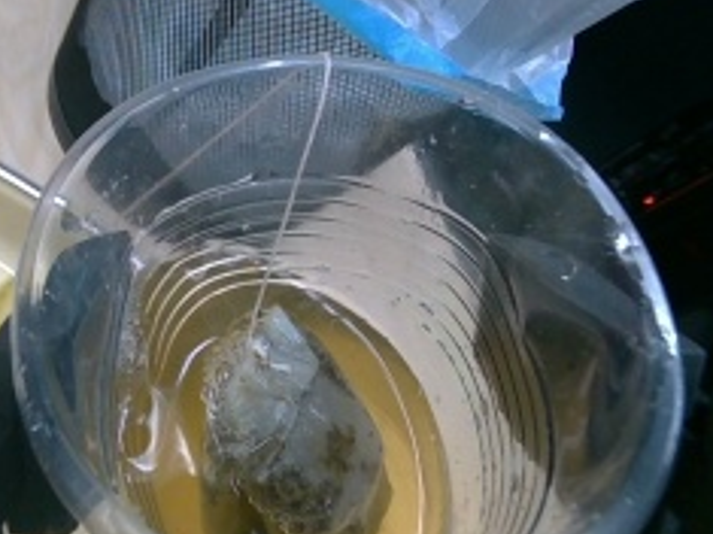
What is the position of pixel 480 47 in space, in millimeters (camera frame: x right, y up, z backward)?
(46, 83, -255)

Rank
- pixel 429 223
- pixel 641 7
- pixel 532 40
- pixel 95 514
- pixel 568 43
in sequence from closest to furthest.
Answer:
pixel 95 514 → pixel 429 223 → pixel 532 40 → pixel 568 43 → pixel 641 7

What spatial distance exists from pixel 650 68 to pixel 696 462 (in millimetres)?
1716

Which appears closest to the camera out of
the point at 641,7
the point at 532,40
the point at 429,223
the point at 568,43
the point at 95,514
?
the point at 95,514

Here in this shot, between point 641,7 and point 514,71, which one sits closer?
point 514,71

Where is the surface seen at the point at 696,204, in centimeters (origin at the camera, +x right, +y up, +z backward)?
(96.0, 18.3, -206.5)

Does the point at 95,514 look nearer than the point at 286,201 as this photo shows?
Yes

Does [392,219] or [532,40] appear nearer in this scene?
[392,219]

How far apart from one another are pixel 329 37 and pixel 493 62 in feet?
0.21

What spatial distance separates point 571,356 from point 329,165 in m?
0.06

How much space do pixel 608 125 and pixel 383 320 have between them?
1700mm

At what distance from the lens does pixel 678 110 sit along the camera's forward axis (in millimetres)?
1642

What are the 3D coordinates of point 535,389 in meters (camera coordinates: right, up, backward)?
(0.028, -0.020, -0.112)

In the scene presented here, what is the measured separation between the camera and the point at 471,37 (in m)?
0.25

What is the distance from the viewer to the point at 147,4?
287 millimetres

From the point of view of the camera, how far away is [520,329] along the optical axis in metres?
0.12

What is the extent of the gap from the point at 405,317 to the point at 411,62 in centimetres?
11.9

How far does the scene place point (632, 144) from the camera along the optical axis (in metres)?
1.72

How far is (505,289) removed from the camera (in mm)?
124

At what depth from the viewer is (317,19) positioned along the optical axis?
25.2cm

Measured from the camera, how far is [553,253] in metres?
0.11

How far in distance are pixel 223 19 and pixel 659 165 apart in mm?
2044

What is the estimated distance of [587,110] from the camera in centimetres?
170.5
